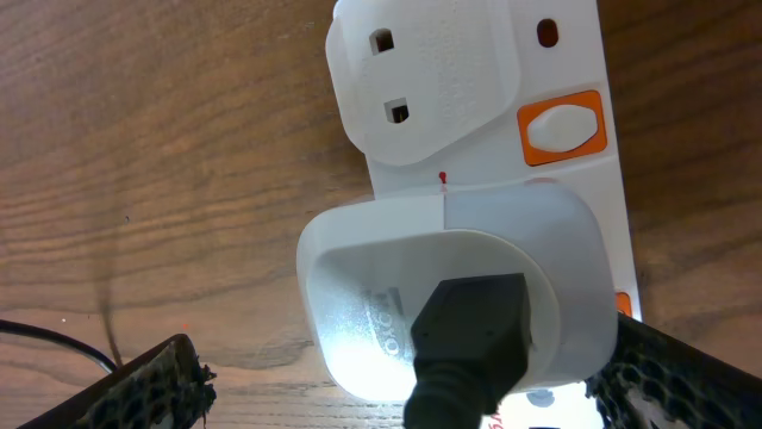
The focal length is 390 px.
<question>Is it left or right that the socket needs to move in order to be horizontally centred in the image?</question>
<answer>left</answer>
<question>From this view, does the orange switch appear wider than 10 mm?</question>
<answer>yes</answer>
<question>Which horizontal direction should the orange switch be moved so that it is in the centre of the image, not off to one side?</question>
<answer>left</answer>
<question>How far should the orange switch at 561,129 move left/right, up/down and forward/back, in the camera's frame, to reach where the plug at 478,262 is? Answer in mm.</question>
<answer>left by 26 mm, then down by 30 mm, then back by 21 mm</answer>
